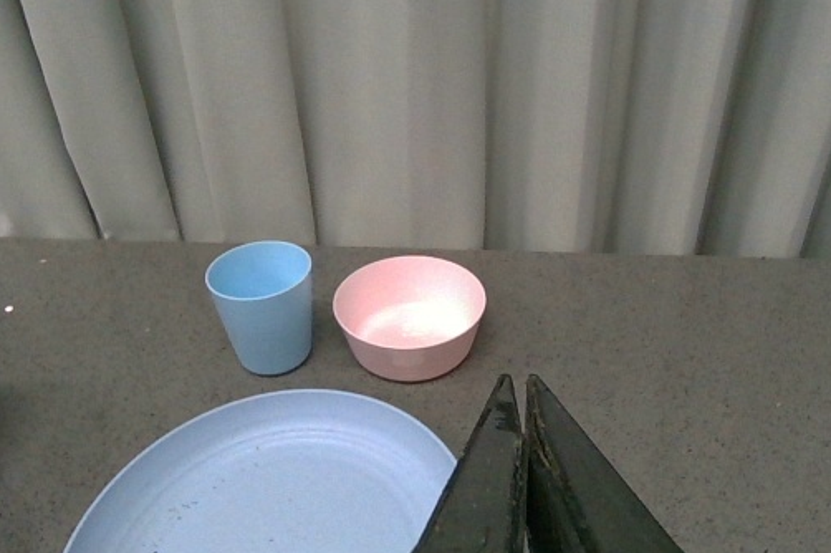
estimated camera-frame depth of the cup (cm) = 46.1
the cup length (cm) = 10.3
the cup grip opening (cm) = 6.8
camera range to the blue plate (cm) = 40.6
